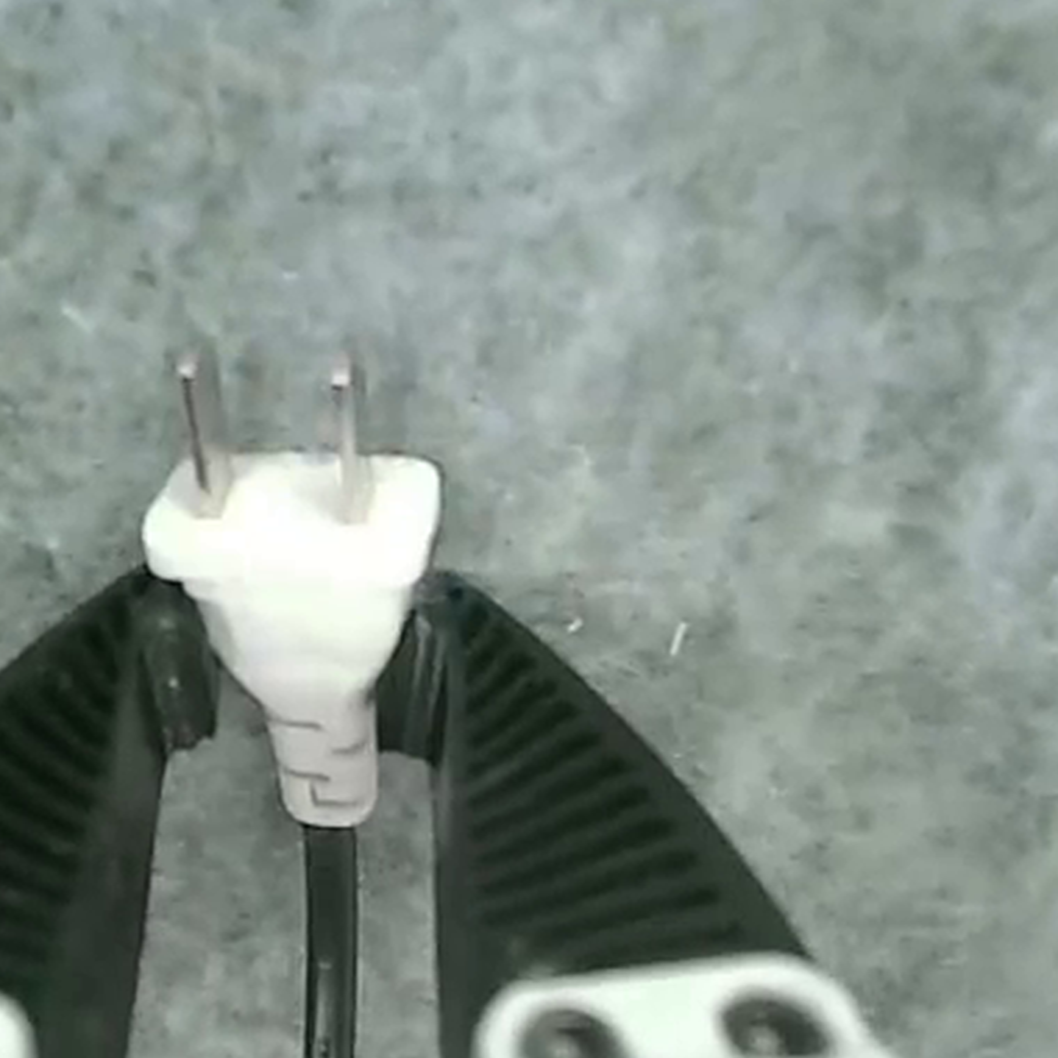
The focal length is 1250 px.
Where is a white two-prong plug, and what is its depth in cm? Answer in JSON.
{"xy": [299, 552], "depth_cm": 10.6}
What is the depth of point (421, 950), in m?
0.138
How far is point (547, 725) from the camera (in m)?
0.101
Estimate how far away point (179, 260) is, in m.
0.103
